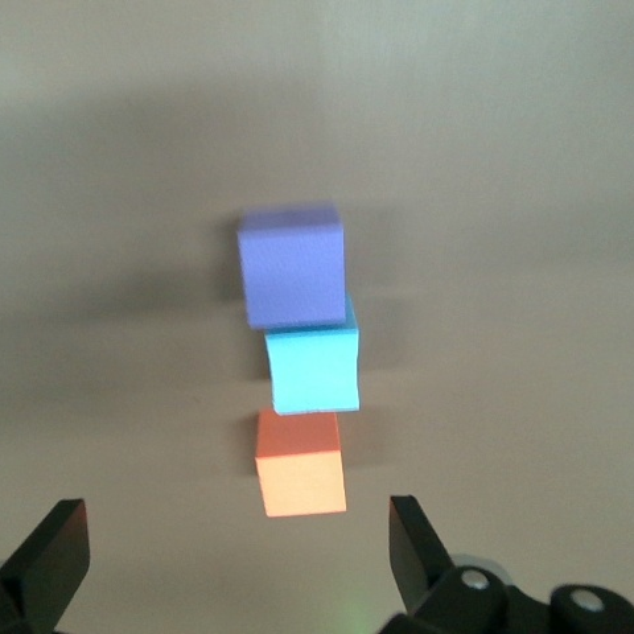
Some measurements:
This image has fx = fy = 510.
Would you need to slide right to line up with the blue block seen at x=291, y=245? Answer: yes
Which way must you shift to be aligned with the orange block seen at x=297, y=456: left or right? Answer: right
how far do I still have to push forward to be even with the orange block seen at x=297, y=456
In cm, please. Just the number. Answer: 20.3
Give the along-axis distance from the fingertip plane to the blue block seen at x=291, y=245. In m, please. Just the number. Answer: 0.143
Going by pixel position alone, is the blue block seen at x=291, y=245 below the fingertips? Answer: no
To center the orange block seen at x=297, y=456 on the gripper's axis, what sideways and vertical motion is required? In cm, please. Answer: right by 3.1; down by 6.4
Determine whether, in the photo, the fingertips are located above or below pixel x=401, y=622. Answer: above
